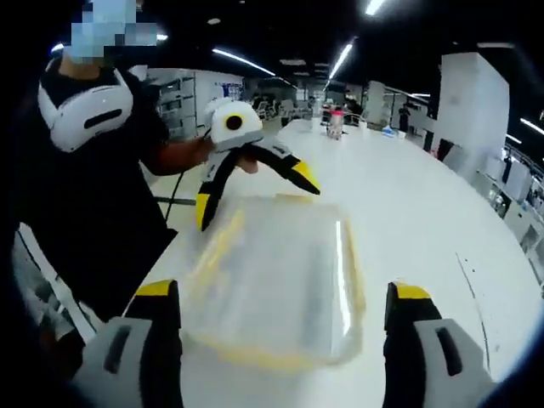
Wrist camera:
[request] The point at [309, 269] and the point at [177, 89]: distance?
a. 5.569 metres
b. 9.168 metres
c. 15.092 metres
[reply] a
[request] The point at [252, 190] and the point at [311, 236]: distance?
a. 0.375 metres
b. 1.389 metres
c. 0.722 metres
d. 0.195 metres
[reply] d
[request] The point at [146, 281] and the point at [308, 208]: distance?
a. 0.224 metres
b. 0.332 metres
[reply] b
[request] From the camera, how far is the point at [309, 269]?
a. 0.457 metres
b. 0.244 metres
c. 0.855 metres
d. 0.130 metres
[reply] b
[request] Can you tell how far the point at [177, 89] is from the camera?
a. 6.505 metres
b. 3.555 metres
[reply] b
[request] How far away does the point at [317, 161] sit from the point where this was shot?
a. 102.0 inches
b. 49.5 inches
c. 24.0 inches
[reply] c
